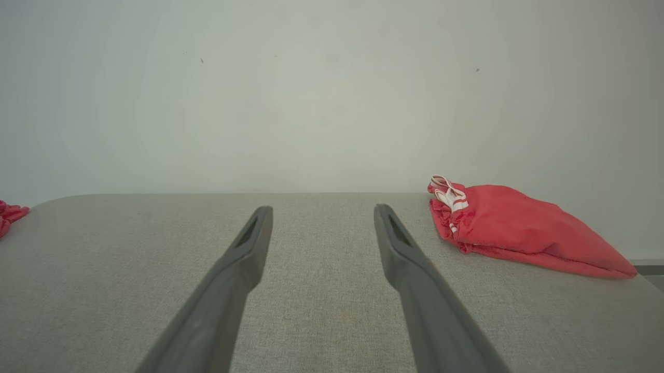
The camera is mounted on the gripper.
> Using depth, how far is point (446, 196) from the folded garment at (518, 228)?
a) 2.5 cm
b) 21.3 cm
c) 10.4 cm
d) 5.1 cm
c
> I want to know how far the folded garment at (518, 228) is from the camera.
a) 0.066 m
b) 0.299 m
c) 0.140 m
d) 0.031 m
b
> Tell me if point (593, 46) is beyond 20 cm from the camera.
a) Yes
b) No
a
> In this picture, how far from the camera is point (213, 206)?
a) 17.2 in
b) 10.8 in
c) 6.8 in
a
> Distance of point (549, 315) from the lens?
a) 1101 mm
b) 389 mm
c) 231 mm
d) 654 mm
c
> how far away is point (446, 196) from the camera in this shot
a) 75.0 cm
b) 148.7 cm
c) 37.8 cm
c
